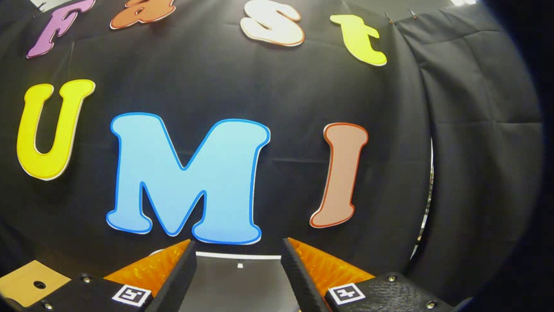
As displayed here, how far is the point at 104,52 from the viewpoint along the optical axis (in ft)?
0.997

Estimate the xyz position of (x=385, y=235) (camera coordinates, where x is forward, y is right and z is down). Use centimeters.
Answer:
(51.8, 34.9, 27.1)

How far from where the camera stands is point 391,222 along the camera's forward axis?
520mm

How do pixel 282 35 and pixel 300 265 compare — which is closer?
pixel 300 265

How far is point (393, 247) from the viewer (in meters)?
0.516

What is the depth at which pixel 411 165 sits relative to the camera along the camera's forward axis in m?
0.521

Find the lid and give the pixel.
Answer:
[236, 289]

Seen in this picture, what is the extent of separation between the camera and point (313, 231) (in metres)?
0.456

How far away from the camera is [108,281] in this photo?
0.050 meters

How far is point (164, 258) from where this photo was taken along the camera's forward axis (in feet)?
0.325

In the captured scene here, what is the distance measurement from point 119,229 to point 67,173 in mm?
199

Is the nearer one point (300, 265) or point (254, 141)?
point (300, 265)

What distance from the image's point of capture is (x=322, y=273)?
0.096m

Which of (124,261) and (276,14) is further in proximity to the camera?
(276,14)

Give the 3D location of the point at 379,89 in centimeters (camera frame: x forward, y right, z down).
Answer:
(52.6, 32.0, -22.0)

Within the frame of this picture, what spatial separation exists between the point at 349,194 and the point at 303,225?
145 millimetres

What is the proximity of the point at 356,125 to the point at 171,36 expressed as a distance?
20.66 inches

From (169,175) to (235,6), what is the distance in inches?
21.58
